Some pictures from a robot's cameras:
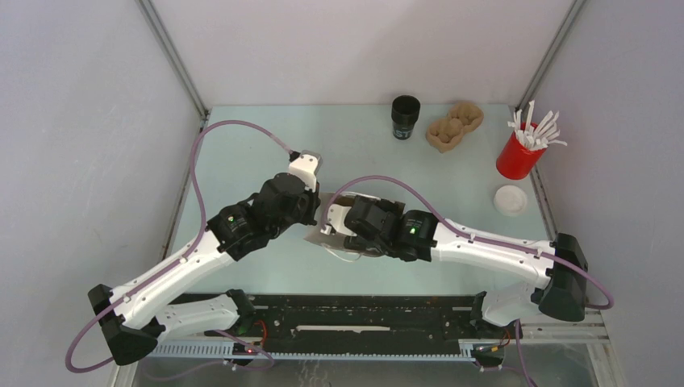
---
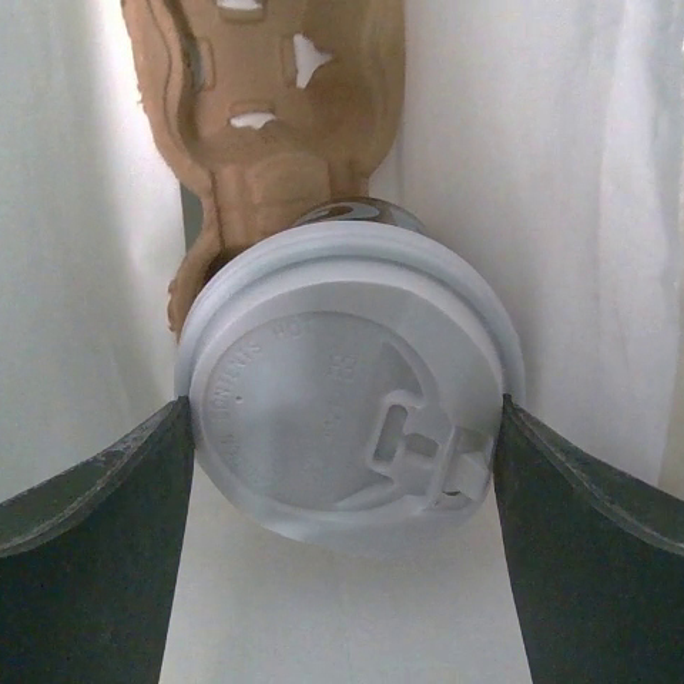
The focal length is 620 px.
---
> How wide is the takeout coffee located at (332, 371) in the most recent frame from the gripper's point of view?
8.2cm.
